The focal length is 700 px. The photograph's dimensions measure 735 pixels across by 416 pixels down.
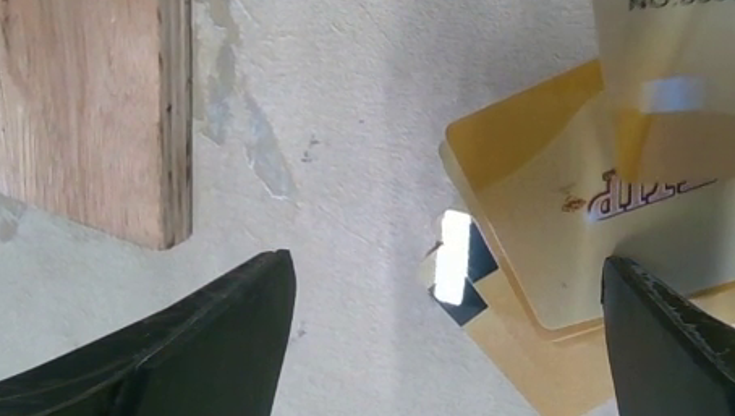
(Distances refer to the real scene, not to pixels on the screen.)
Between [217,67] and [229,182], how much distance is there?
37 mm

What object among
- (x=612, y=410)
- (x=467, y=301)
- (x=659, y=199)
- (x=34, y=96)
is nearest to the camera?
(x=659, y=199)

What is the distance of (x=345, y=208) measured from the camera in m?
0.212

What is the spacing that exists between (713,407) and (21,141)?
235 mm

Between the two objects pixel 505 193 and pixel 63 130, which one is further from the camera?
pixel 63 130

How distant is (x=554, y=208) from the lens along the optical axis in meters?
0.147

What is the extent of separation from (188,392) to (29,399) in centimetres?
2.3

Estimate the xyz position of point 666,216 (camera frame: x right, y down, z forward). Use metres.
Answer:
(0.061, 0.002, 0.135)

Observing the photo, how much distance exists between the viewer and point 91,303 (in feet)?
0.946

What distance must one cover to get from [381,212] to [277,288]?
71 millimetres

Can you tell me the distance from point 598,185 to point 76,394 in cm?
10.1

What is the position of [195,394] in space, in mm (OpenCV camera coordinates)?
(-23, 25, 103)

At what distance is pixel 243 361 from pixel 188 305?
0.047 ft

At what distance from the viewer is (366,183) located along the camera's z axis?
0.205 meters

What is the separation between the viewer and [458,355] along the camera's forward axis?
212 mm

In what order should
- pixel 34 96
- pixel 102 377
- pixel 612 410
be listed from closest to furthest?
1. pixel 102 377
2. pixel 612 410
3. pixel 34 96

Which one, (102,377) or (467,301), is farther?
(467,301)

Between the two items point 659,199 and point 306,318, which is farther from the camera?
point 306,318

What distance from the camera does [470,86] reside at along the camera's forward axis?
17.7 centimetres

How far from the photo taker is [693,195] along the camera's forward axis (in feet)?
0.430

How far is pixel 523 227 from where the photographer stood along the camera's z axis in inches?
6.00

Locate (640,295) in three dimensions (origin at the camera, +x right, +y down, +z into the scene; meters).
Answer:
(0.045, 0.015, 0.111)

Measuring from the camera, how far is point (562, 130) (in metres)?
0.139
